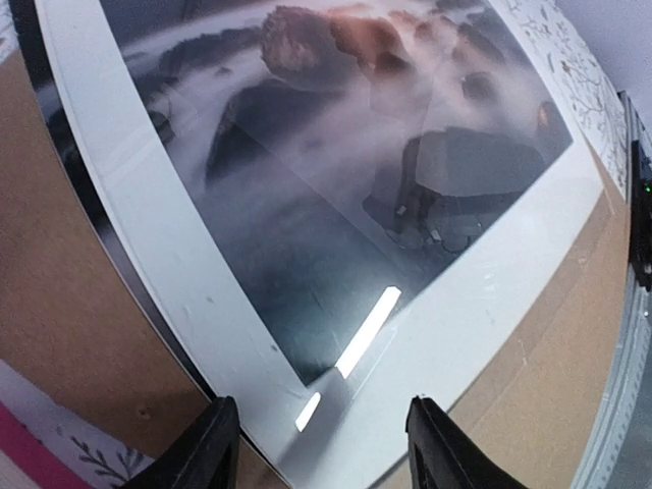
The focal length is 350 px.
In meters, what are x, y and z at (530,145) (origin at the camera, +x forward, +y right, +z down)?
(0.185, 0.129, -0.059)

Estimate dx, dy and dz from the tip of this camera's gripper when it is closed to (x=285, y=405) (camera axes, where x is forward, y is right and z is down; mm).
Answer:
(11, -13, 3)

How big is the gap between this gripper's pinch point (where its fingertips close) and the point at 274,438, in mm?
23

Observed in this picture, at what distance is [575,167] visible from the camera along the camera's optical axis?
0.692 ft

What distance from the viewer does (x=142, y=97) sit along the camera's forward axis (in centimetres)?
9.9

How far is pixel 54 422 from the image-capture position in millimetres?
75

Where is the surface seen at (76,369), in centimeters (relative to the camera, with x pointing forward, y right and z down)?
(8.2, -7.5, 3.9)

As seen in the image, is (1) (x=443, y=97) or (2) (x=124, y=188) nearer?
(2) (x=124, y=188)

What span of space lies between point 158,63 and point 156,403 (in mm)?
113

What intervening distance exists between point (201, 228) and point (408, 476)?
12.7cm

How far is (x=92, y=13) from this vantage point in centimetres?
9.3

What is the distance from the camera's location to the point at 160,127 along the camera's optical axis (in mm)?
101

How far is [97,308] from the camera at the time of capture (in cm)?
8.8

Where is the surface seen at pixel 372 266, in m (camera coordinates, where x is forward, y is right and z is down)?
(0.124, 0.018, 0.010)

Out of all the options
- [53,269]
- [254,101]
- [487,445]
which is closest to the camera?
[53,269]

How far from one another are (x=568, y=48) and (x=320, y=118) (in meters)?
0.345

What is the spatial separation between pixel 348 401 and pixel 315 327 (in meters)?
0.031

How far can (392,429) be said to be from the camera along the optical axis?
0.392ft

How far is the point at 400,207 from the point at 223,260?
0.232ft

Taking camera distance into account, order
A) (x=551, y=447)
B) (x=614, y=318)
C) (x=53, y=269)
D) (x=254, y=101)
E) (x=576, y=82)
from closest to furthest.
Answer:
1. (x=53, y=269)
2. (x=254, y=101)
3. (x=551, y=447)
4. (x=614, y=318)
5. (x=576, y=82)

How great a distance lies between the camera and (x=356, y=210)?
0.125m

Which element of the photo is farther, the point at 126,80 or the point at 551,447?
the point at 551,447

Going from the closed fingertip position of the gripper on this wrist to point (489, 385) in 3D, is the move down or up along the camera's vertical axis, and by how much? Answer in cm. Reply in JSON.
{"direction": "down", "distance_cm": 1.8}

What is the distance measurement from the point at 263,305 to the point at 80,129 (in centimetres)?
8.3

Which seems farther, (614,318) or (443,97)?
(614,318)

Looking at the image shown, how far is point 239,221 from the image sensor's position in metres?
0.108

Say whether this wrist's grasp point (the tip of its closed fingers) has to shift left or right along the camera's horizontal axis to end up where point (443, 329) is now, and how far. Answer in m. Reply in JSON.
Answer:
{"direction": "right", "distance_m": 0.050}
